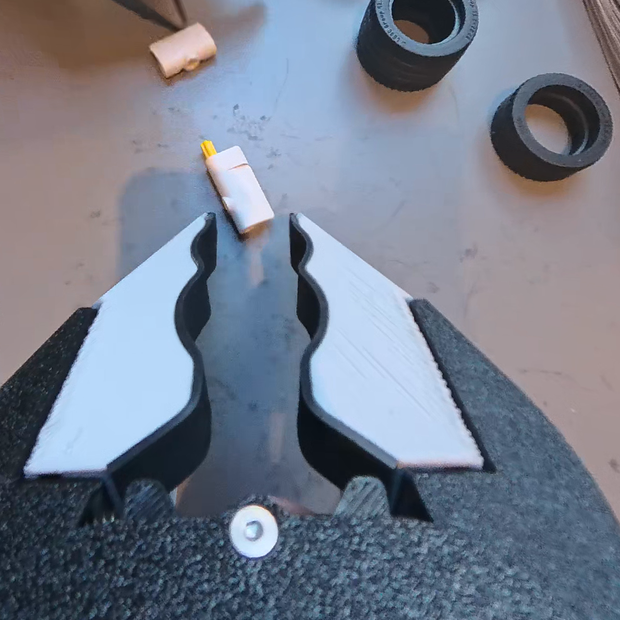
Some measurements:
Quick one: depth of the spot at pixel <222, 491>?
15.3 cm
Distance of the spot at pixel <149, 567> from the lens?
5.0 cm
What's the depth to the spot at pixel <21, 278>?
14.3 cm
